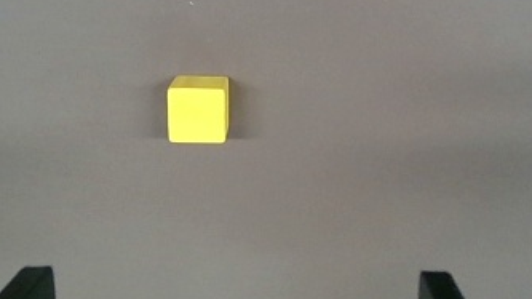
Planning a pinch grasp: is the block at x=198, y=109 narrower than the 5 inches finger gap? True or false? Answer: true
